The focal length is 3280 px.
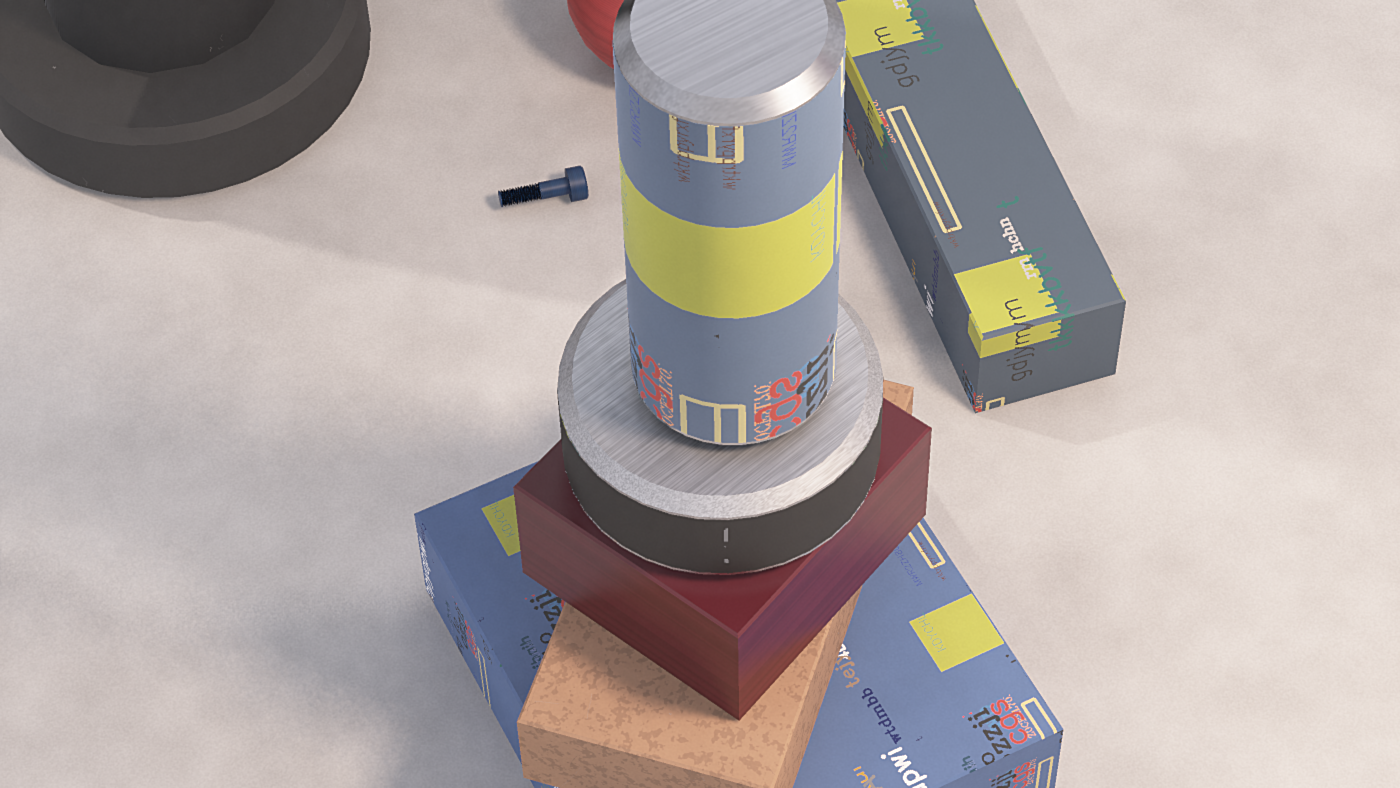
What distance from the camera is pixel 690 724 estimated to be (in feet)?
2.896

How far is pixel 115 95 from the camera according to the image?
1070 mm

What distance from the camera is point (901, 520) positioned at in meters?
0.905

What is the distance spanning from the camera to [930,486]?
40.06 inches

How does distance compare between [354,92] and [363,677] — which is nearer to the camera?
[363,677]

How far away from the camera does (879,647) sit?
934 mm

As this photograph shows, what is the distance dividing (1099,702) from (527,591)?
173mm

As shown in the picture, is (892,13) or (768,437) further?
(892,13)

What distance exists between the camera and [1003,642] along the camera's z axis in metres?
0.934

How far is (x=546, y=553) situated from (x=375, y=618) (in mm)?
119

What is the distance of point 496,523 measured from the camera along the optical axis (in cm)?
96.0

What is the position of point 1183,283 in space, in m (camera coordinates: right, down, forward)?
(0.156, -0.036, 1.062)

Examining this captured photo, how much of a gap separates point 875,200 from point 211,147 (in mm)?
218

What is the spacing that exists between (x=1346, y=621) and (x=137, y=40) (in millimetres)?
425

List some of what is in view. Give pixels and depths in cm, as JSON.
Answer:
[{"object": "bolt", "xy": [549, 189], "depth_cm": 107.9}]

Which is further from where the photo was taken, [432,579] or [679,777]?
[432,579]

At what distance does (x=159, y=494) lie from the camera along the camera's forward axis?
3.348ft

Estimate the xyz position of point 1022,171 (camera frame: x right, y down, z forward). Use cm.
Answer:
(10.2, -7.0, 103.8)
